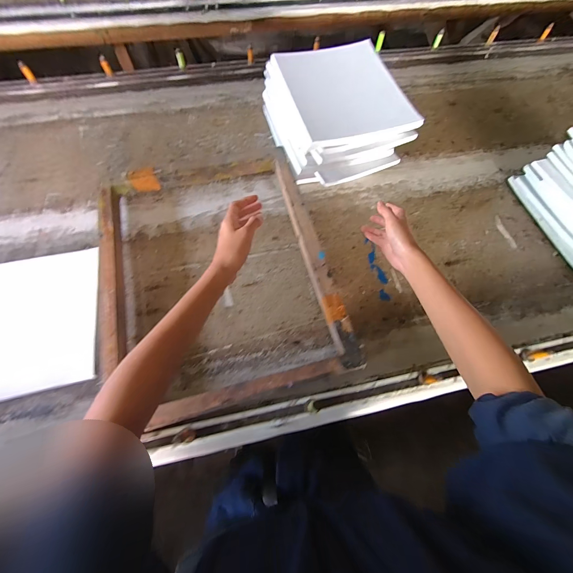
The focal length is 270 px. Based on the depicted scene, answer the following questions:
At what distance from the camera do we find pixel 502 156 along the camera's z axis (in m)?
0.692

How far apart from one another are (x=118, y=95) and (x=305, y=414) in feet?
2.991

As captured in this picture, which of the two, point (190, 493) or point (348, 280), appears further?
point (190, 493)

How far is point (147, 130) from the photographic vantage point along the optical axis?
0.682m

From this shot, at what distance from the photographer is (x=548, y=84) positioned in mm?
815

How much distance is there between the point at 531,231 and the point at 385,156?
0.364m

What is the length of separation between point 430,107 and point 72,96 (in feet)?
3.132

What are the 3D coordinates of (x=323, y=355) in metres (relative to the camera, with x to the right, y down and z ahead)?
(0.066, 0.123, 0.484)

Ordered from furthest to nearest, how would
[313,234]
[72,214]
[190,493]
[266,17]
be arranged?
[190,493] → [266,17] → [72,214] → [313,234]

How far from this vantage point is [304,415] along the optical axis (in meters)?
0.420

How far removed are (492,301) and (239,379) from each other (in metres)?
0.513

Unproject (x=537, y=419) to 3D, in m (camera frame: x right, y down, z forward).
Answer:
(0.228, 0.121, 0.245)

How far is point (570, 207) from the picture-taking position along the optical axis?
55.4cm

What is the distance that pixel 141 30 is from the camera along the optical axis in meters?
0.935

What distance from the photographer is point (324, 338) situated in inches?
19.61

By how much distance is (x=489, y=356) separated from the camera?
1.015 ft

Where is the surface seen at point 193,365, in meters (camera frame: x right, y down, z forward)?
(-0.160, 0.136, 0.467)

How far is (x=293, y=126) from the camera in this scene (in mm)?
535

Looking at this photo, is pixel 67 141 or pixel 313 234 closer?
pixel 313 234

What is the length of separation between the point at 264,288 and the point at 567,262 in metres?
0.645

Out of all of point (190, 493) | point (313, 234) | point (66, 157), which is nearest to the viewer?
point (313, 234)

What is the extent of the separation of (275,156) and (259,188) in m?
0.077
